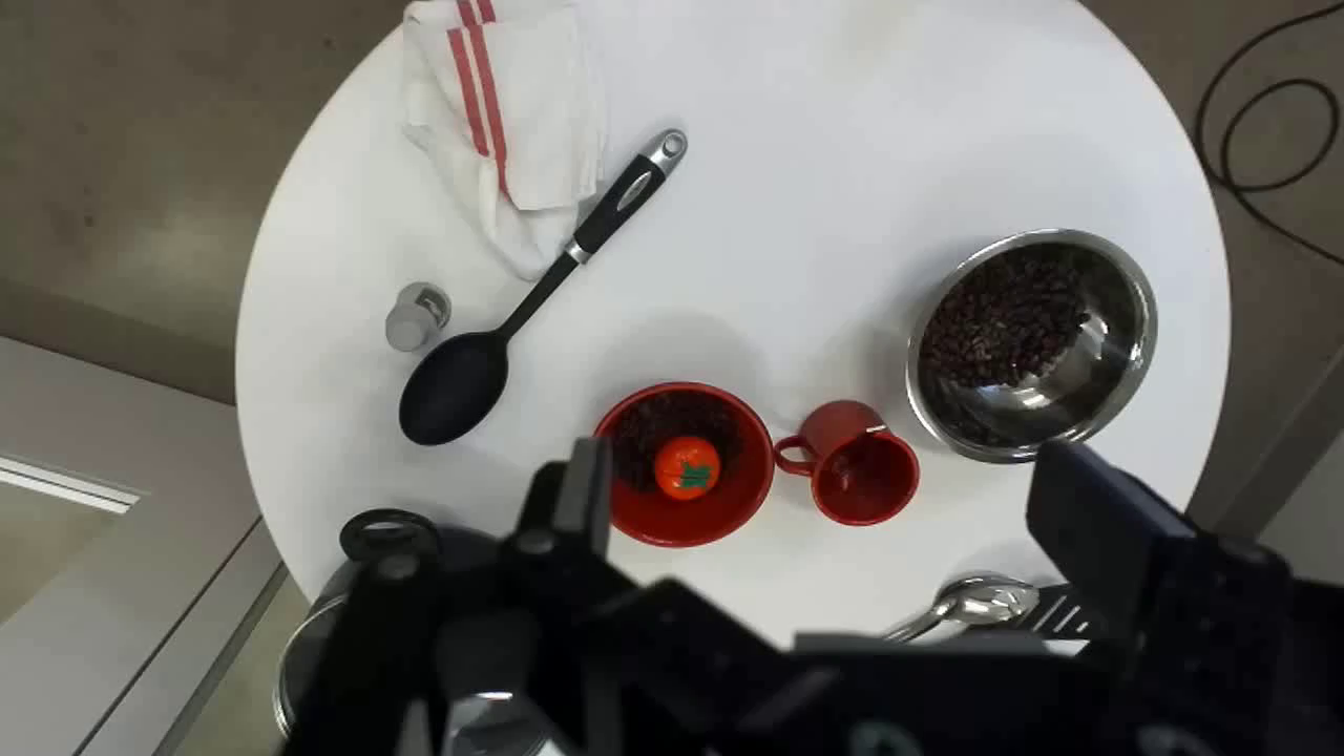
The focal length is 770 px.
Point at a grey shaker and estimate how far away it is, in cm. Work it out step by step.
Pixel: (416, 317)
Edge pixels: (394, 306), (441, 331)
Size in the image = sqrt((441 - 394)^2 + (331 - 306)^2) = 53 px
True size: about 4.2 cm
Distance from the camera = focal length * true size / size in the image = 770 * 4.2 / 53 = 61.0 cm
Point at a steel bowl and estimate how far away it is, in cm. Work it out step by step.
Pixel: (1146, 315)
Edge pixels: (906, 391), (1153, 299)
Size in the image = sqrt((1153 - 906)^2 + (391 - 299)^2) = 264 px
True size: about 21.1 cm
Distance from the camera = focal length * true size / size in the image = 770 * 21.1 / 264 = 61.5 cm
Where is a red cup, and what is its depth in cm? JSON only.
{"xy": [841, 421], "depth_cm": 68.9}
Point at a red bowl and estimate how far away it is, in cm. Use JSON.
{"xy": [726, 515], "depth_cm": 70.2}
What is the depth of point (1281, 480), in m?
1.676
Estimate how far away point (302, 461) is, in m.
0.717
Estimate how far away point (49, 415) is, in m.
1.336
